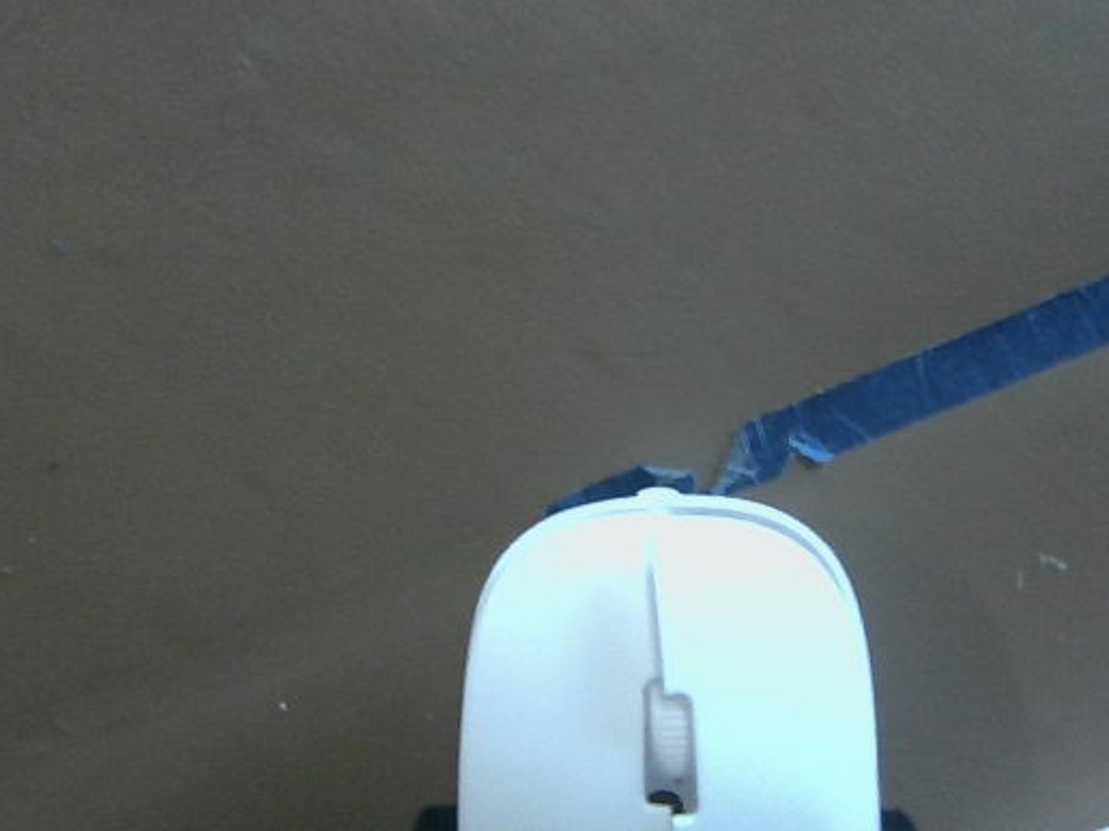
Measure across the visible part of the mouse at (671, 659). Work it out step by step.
Physical size ≈ 5.2 cm
Opposite edges: (467, 659), (867, 659)
Size in the image = 867 - 467 = 400 px
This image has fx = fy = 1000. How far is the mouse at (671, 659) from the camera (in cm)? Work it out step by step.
Depth = focal length * physical size / size in the image = 1000 * 5.2 / 400 = 13.0 cm
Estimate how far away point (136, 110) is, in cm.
14.0
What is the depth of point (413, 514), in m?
0.15
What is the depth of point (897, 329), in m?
0.15
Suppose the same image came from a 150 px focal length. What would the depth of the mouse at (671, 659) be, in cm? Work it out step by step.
Depth = focal length * physical size / size in the image = 150 * 5.2 / 400 = 1.9 cm
